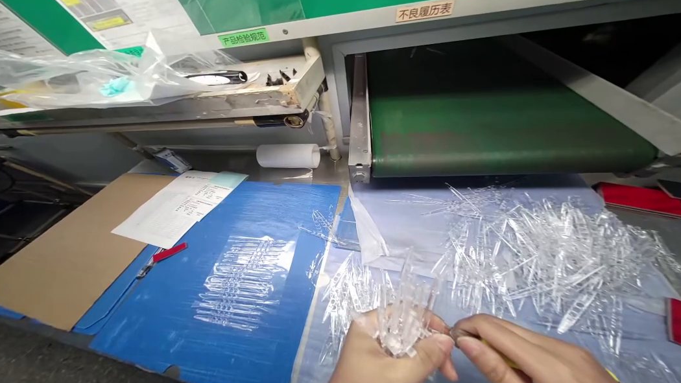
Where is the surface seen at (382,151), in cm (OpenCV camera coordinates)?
(8.1, -10.4, 40.2)

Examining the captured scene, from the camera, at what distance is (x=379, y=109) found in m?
0.48

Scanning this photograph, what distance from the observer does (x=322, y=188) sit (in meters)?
0.53

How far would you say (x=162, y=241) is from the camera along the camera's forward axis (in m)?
0.47

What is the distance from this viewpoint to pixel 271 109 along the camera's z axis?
283mm

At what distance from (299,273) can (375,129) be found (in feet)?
1.37

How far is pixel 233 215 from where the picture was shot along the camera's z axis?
19.77 inches

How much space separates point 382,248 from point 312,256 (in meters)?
0.14

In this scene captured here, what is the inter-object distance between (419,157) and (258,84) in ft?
1.09

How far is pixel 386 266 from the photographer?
38.1 cm

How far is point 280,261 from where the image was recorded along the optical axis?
413 millimetres

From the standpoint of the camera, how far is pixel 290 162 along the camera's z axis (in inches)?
21.36

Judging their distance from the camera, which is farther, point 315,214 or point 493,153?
point 315,214

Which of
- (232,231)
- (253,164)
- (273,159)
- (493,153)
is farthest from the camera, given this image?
(253,164)

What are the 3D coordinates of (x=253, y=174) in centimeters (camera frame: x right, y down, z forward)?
(-26.2, -6.8, 60.0)

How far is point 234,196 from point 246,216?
10.6 cm

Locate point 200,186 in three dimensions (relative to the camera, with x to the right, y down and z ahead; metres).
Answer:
(-0.421, -0.019, 0.586)

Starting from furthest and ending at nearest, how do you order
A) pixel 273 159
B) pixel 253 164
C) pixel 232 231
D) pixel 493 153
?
pixel 253 164
pixel 273 159
pixel 232 231
pixel 493 153

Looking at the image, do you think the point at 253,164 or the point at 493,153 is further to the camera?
the point at 253,164

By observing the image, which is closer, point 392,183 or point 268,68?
point 268,68

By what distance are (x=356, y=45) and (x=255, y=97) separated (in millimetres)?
267

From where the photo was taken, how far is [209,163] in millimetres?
645

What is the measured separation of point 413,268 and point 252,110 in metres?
0.43
